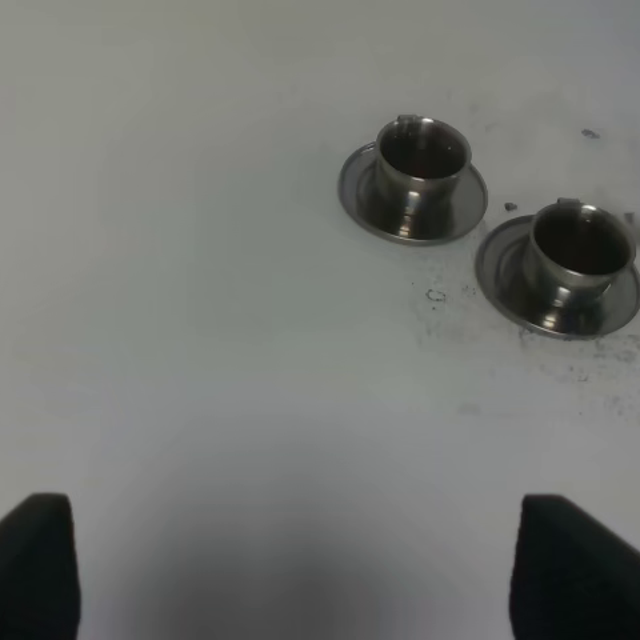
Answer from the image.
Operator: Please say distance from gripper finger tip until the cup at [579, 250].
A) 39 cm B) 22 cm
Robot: A
